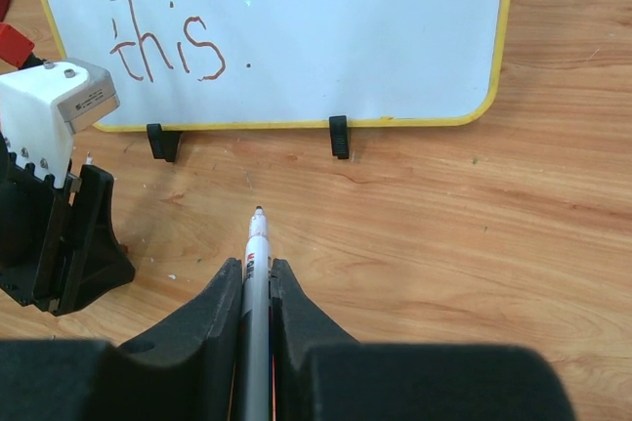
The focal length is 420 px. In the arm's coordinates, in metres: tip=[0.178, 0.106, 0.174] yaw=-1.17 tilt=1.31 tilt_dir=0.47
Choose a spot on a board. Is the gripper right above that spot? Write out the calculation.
Board: pixel (237, 55)
Spot straight below the gripper: (329, 338)
Error right in the picture: about -0.047 m
Error up in the picture: about 0.198 m
Picture right, in the arm's axes = (cos(yaw), sin(yaw)) = (cos(-1.17), sin(-1.17)) = (0.390, -0.921)
Picture up, in the arm's axes = (-sin(yaw), cos(yaw)) = (0.921, 0.390)
Move = error right * picture right + error up * picture up = -0.047 * (0.390, -0.921) + 0.198 * (0.921, 0.390) = (0.164, 0.121) m
Target = tip + move = (0.178, 0.106) + (0.164, 0.121) = (0.342, 0.227) m
Length of the move = sqrt(0.164^2 + 0.121^2) = 0.204 m
Lined up (within 0.02 m)? 0.204 >= 0.02, so no
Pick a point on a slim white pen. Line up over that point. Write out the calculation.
Slim white pen: pixel (254, 319)
Spot straight below the gripper: (329, 338)
Error right in the picture: about 0.009 m, ignoring height (the point only appears left of the landing spot because of the viewpoint)
Error up in the picture: about -0.023 m, ignoring height (the point only appears above the landing spot because of the viewpoint)
Picture right, in the arm's axes = (cos(yaw), sin(yaw)) = (cos(-1.17), sin(-1.17)) = (0.390, -0.921)
Picture up, in the arm's axes = (-sin(yaw), cos(yaw)) = (0.921, 0.390)
Move = error right * picture right + error up * picture up = 0.009 * (0.390, -0.921) + (-0.023) * (0.921, 0.390) = (-0.018, -0.017) m
Target = tip + move = (0.178, 0.106) + (-0.018, -0.017) = (0.160, 0.089) m
Length of the move = sqrt((-0.018)^2 + (-0.017)^2) = 0.025 m
Lined up already (within 0.02 m)? 0.025 >= 0.02, so no
